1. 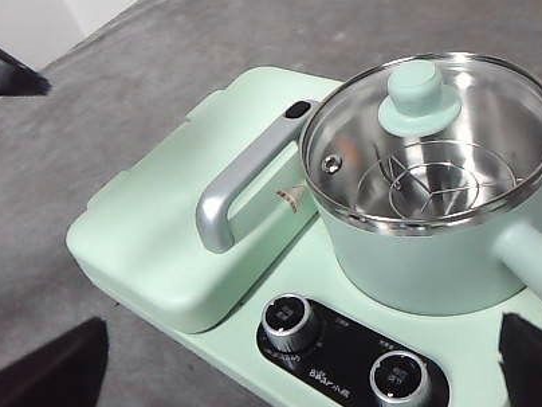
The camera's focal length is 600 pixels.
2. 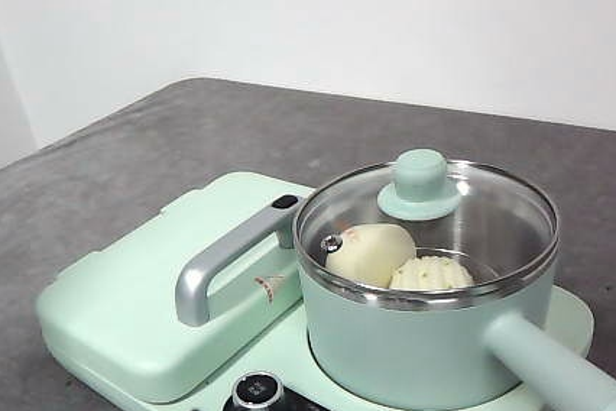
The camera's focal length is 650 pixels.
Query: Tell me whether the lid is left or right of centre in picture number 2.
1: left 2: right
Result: 2
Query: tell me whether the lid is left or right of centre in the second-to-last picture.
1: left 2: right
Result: 2
